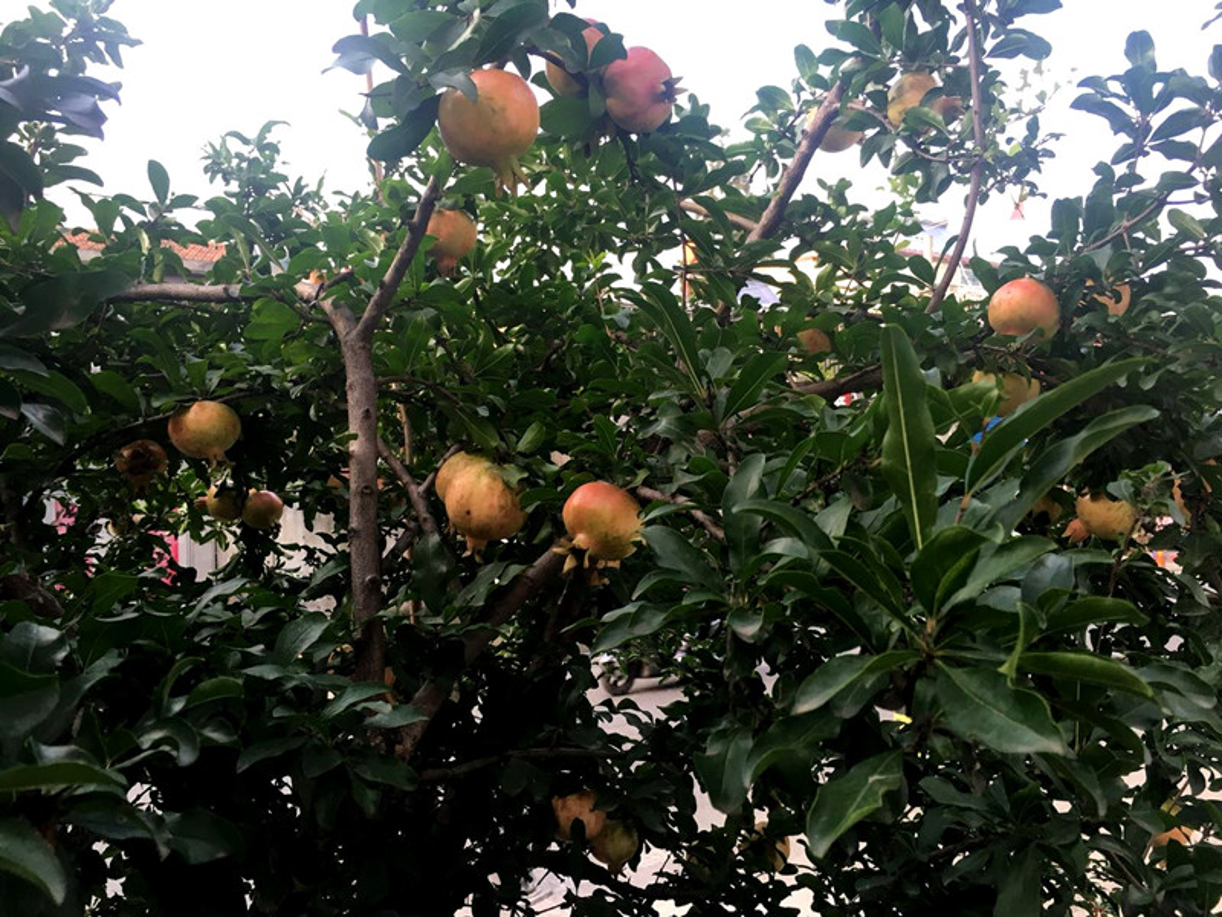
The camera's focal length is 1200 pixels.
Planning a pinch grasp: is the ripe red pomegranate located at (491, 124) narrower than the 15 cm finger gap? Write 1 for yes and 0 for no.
1
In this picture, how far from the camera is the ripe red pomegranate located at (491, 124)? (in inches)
Close to 37.0 in.
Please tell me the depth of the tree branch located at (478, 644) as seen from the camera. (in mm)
It's roughly 1134 mm from the lens.
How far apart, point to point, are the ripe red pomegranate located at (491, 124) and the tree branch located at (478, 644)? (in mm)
Looks like 479 mm.
